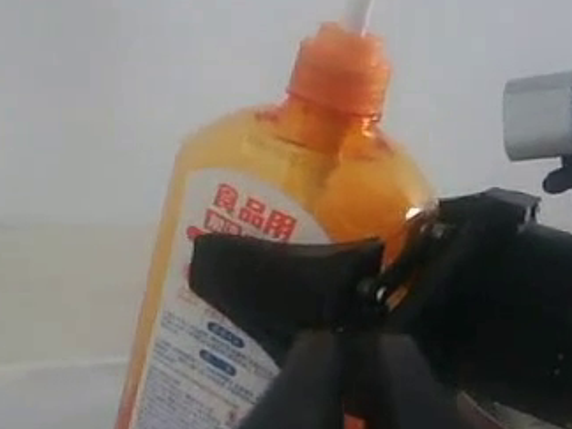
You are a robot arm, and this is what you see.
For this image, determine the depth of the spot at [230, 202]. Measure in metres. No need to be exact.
approx. 0.29 metres
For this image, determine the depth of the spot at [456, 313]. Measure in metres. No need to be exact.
approx. 0.27 metres
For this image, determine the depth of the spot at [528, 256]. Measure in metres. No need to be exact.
approx. 0.27 metres
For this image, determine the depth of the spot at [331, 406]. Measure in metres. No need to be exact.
approx. 0.09 metres
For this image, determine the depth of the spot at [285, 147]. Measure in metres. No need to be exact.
approx. 0.29 metres
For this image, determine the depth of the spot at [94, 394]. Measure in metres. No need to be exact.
approx. 0.50 metres
